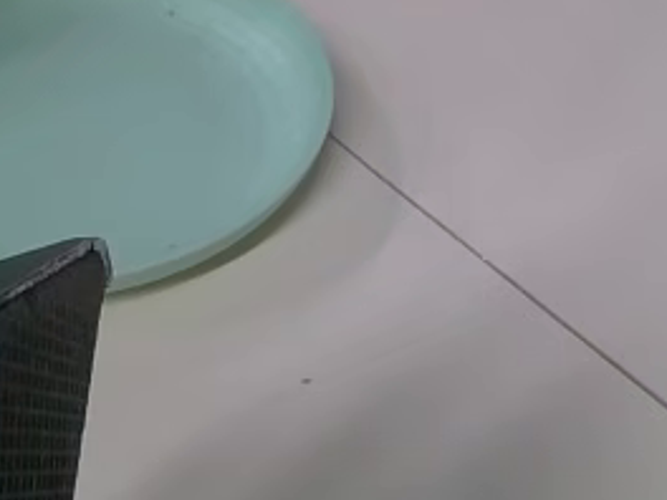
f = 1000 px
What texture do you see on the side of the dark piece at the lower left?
A grid-like, ridged texture

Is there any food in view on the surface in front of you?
No, there isn't.

closest to cam between the spot at pixel [44, 430] and the spot at pixel [552, 342]?
the spot at pixel [44, 430]

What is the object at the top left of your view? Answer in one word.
Plate

Given the spot at pixel [286, 114] and the spot at pixel [483, 405], return the one closer to the camera.
the spot at pixel [483, 405]

Is the spot at pixel [77, 314] or is the plate at [56, 97] the farther one from the camera?
the plate at [56, 97]

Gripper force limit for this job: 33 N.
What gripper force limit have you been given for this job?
33 N

